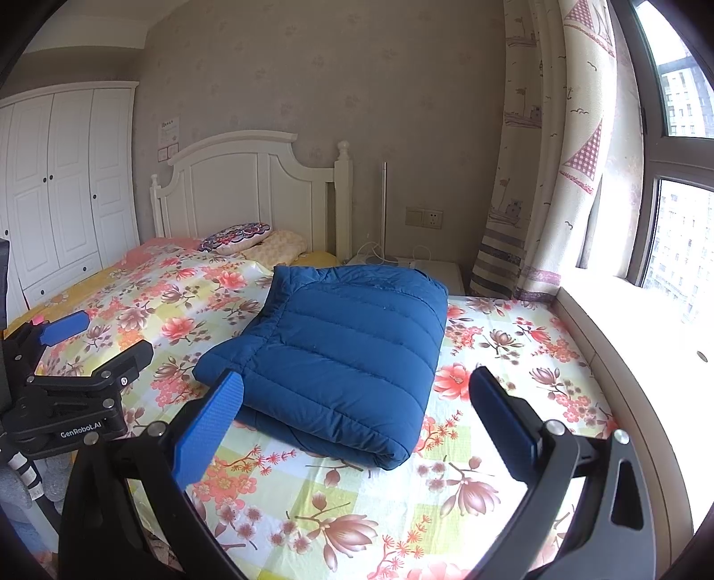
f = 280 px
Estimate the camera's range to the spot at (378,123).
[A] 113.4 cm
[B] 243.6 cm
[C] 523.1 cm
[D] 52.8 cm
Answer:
A
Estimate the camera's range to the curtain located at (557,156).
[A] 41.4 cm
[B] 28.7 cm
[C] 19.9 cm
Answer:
A
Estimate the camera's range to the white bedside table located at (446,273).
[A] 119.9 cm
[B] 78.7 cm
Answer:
A
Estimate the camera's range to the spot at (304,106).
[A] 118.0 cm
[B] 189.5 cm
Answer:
A
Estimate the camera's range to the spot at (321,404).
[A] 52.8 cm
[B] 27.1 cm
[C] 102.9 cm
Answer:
B
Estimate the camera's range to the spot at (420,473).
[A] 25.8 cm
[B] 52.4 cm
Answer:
A
